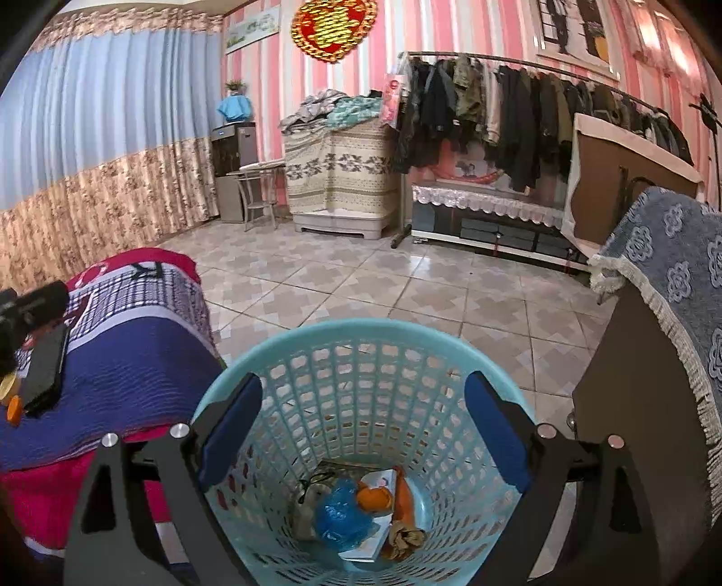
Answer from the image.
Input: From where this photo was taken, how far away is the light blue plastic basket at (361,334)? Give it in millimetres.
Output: 271 mm.
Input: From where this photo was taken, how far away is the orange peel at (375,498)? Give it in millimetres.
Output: 271 mm.
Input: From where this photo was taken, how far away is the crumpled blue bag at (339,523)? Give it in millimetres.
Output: 229 mm.
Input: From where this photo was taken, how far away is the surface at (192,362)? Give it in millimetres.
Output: 254 mm.
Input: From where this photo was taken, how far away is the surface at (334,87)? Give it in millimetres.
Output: 1848 mm.
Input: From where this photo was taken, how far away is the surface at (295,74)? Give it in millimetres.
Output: 1873 mm.
